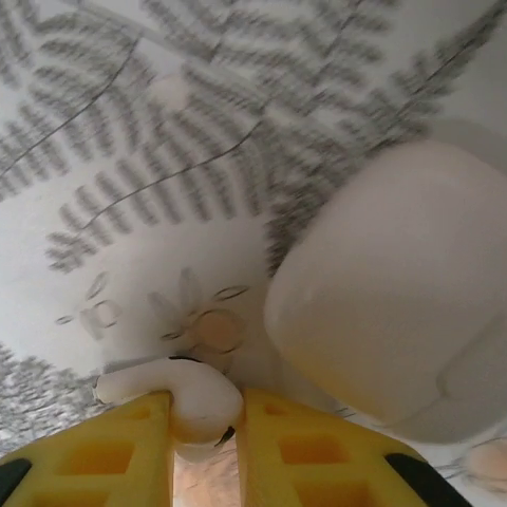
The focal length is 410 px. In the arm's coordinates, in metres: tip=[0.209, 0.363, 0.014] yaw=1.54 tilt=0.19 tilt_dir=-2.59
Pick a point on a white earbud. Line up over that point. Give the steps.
White earbud: pixel (187, 391)
Going straight down, the gripper lands at: (205, 410)
Error right in the image: about -0.002 m
Error up in the image: about 0.010 m
Image right, in the arm's axes = (cos(yaw), sin(yaw)) = (cos(1.54), sin(1.54)) = (0.031, 1.000)
Image up, in the arm's axes = (-sin(yaw), cos(yaw)) = (-1.000, 0.031)
Move = error right * image right + error up * image up = -0.002 * (0.031, 1.000) + 0.010 * (-1.000, 0.031) = (-0.010, -0.002) m
New position = tip + move = (0.209, 0.363) + (-0.010, -0.002) = (0.199, 0.361) m
Length of the move = sqrt((-0.010)^2 + (-0.002)^2) = 0.010 m
Lined up before moving (within 0.02 m)? 0.010 < 0.02, so yes
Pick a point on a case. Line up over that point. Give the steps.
Case: pixel (409, 306)
Going straight down, the gripper lands at: (205, 410)
Error right in the image: about 0.036 m
Error up in the image: about 0.031 m
Image right, in the arm's axes = (cos(yaw), sin(yaw)) = (cos(1.54), sin(1.54)) = (0.031, 1.000)
Image up, in the arm's axes = (-sin(yaw), cos(yaw)) = (-1.000, 0.031)
Move = error right * image right + error up * image up = 0.036 * (0.031, 1.000) + 0.031 * (-1.000, 0.031) = (-0.030, 0.037) m
New position = tip + move = (0.209, 0.363) + (-0.030, 0.037) = (0.179, 0.400) m
Length of the move = sqrt((-0.030)^2 + 0.037^2) = 0.048 m
Lined up before moving (within 0.02 m)? 0.048 >= 0.02, so no
